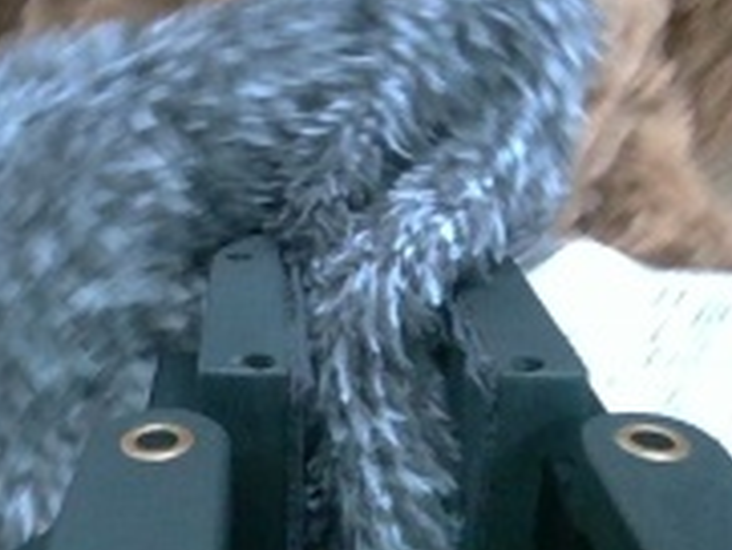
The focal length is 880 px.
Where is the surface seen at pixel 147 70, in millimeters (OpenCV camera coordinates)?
(-28, -26, 113)

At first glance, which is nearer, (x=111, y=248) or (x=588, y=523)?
(x=588, y=523)

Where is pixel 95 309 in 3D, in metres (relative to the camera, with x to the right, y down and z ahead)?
(-0.032, 0.004, 0.101)

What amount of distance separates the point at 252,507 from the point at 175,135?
4.9 cm

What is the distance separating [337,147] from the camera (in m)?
0.104

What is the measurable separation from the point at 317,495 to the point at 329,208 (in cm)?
3.4

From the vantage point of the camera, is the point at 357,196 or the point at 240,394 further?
the point at 357,196

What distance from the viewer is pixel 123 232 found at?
104mm

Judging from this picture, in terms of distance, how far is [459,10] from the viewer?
0.108 meters

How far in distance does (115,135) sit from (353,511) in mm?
56

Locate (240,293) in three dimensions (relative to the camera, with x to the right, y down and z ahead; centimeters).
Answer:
(-1.4, 0.2, 9.4)

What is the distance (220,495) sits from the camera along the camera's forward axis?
0.068m

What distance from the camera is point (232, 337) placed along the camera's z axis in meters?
0.085

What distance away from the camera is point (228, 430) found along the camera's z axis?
0.081 metres

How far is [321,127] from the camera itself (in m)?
0.105

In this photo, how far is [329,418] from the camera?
9.0 cm

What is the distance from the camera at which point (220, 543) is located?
0.206ft

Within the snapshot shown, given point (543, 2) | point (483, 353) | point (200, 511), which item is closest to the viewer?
point (200, 511)

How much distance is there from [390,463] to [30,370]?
0.141 feet

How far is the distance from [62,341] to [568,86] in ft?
0.217

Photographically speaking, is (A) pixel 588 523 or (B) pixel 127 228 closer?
(A) pixel 588 523

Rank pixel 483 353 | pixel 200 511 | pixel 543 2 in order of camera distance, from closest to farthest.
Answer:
pixel 200 511 → pixel 483 353 → pixel 543 2
